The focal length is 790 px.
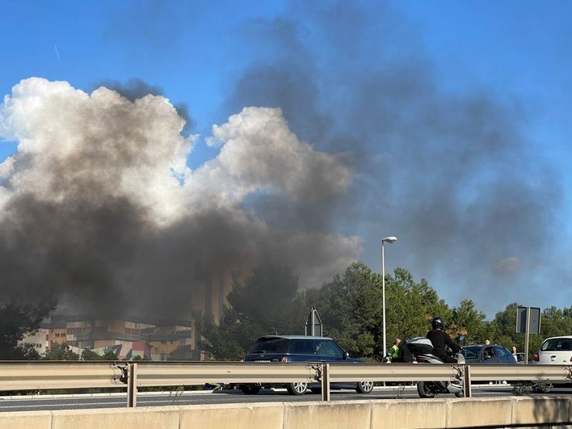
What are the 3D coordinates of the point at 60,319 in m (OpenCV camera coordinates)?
(-16.16, 7.52, 56.84)

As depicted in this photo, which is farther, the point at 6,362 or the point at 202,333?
the point at 202,333

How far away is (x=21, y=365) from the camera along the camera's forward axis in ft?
24.7

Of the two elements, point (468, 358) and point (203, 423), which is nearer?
point (203, 423)

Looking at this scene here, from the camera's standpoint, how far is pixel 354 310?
223ft

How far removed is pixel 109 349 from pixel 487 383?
44599mm

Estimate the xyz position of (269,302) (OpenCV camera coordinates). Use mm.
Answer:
(-1471, 7831, 70562)

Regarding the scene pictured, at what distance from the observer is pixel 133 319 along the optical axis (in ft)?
178

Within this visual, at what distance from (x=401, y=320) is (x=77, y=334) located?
2713 cm

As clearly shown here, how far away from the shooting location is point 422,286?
7975 cm

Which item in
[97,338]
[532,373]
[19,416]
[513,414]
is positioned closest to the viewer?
[19,416]

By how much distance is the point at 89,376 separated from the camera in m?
7.96

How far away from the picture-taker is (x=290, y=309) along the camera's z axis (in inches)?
2835

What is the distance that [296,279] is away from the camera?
68375 mm

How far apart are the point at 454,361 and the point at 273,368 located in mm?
4167

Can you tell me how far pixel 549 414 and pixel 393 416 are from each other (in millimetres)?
2708

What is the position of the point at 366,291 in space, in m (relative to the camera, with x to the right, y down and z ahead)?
(6.83, 6.52, 67.44)

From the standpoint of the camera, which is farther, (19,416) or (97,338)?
(97,338)

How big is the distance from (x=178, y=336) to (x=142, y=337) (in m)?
3.09

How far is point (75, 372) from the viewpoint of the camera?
7867mm

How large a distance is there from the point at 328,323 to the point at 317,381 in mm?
61224

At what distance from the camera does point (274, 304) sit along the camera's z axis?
70.9 meters

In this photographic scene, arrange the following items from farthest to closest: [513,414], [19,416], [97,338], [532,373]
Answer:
[97,338] → [532,373] → [513,414] → [19,416]
